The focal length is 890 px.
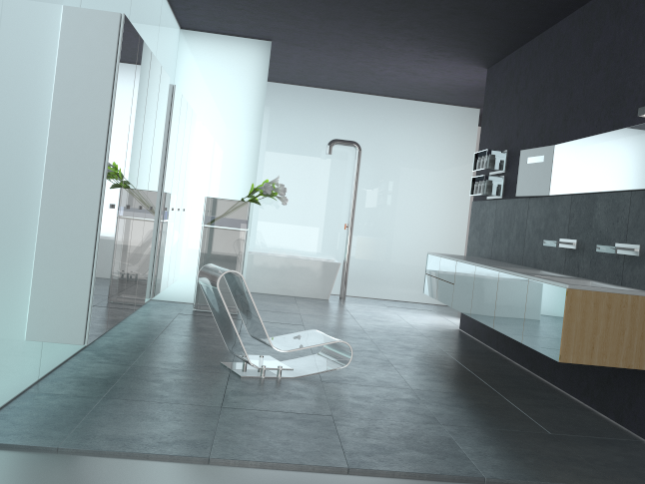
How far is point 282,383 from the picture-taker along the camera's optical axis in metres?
7.24

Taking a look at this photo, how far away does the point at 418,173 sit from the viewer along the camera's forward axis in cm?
1648

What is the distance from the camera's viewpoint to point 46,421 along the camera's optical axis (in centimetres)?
536

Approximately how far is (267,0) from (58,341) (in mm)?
5496

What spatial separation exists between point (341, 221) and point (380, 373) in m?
8.37

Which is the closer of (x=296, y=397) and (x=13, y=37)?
(x=13, y=37)

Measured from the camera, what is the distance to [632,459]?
5.77m

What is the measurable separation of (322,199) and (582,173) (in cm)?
861

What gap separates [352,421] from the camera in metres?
6.11

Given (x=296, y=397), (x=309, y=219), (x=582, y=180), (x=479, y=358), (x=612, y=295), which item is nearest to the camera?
(x=612, y=295)

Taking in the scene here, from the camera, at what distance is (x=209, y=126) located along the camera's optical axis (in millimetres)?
12415

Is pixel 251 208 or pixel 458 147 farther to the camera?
pixel 458 147

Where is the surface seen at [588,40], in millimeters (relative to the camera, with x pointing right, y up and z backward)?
(2596, 1970, -8440)

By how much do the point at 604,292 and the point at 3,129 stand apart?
4.09m

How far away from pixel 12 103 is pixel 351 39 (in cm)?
722

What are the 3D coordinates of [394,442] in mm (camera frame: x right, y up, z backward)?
(461, -1271, -5625)

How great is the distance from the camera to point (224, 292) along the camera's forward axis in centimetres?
1171

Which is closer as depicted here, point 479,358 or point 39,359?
point 39,359

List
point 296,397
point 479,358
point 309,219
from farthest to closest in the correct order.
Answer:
point 309,219
point 479,358
point 296,397

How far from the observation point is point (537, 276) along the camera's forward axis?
23.2 feet

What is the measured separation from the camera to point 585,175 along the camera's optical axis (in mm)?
8046

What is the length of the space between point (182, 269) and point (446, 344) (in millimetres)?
3932

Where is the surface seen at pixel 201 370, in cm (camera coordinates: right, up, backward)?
(-100, -107, -747)
